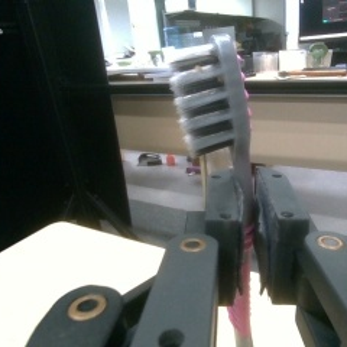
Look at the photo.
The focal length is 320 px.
- Taking the surface at <71, 77> as the closer one, how much farther is the surface at <297, 172>? Round it.
- 0.9 meters.
- Taking the surface at <17, 221> as the closer one, how much farther is the surface at <168, 216>? Round it.
- 0.5 meters.
- Taking the surface at <13, 172> as the closer one, how much farther is the surface at <150, 177>? Round it.
- 1.1 meters.
- If I drew a straight line from the surface at <168, 216> to the surface at <323, 115>, how long would it be? Round it.
- 1.0 meters.
- Quick check: how far is the surface at <297, 172> from the surface at <150, 177>? Round it.
- 1.1 meters.
- Quick one: depth of the surface at <323, 115>? Round it.
- 1.3 meters.
- The surface at <13, 172> and the surface at <71, 77>: distance? Round it.
- 0.5 meters.
